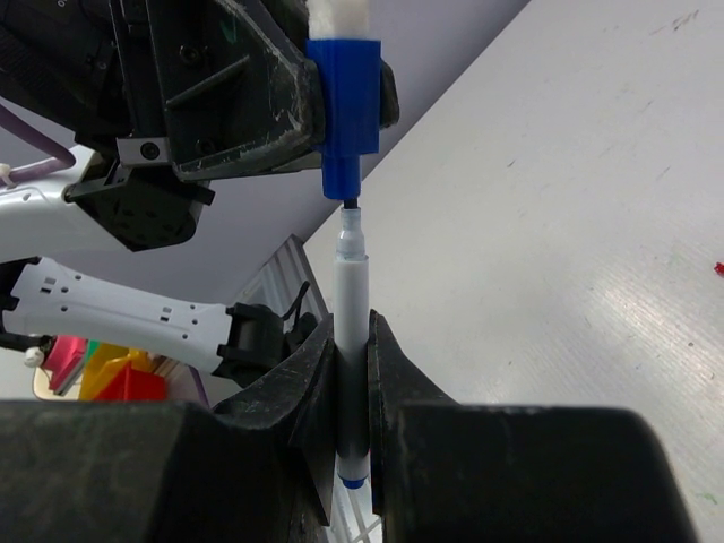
Point column 32, row 78 and point column 369, row 115: which of them is farther from the lens? -> I'd go with point column 32, row 78.
Report the depth value at point column 218, row 317. Give it in cm. -> I'd estimate 48.4 centimeters.
Does point column 339, row 33 lie farther from the camera than point column 31, row 267? -> No.
Give the depth of point column 385, row 164 relative to the camera. Give it in cm. -> Close to 70.9 centimeters.
Tell me how far into the scene point column 306, row 283 sits, measured from the camera. Give it in cm. -> 68.4 centimeters.
